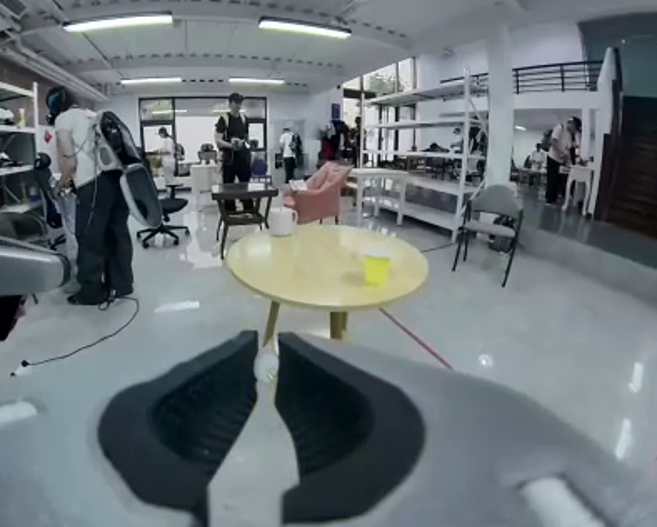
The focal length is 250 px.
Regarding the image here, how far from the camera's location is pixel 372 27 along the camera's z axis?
9.281 feet

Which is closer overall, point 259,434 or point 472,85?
point 259,434

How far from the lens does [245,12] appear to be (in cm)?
195.9

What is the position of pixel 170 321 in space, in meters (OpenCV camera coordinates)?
(-0.963, 0.406, 1.406)

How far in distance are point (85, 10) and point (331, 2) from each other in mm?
2994

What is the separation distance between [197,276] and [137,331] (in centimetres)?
75.2

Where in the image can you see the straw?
(262, 367)

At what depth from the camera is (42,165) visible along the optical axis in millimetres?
1474

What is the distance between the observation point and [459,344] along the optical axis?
4.977 feet

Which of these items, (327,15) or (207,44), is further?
(207,44)

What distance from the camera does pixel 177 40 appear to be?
2466 mm

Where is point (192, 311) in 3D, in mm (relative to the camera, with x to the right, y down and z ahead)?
(-877, 349, 1531)

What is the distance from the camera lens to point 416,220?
12.523 ft

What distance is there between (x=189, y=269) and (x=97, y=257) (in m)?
0.839

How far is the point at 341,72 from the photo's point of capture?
456.6cm

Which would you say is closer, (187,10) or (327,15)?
(187,10)

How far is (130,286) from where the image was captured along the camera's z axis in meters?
1.522

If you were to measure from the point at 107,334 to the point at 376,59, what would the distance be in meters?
5.538
